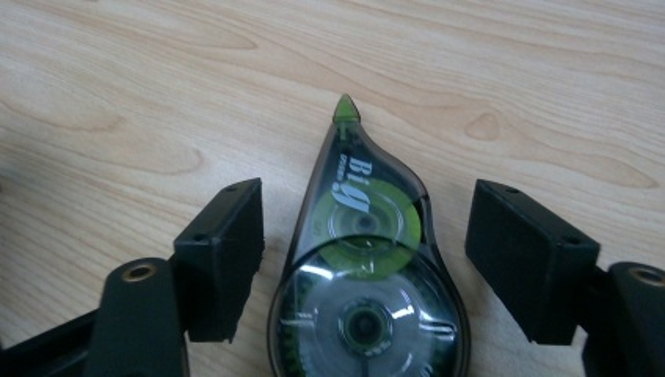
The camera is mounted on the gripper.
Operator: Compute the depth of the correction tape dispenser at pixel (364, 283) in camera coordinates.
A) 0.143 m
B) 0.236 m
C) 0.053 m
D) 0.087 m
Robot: D
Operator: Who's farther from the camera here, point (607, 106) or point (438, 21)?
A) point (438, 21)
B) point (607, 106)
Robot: A
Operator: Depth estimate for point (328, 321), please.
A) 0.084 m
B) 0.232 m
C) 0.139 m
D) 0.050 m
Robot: A
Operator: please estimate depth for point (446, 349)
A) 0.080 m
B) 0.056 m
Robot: A
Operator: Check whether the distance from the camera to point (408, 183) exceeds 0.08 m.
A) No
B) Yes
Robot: B
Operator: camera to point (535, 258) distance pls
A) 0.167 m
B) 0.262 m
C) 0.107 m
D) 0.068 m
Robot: D
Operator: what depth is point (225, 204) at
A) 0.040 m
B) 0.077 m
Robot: B
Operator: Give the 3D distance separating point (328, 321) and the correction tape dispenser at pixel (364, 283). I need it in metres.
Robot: 0.013 m.
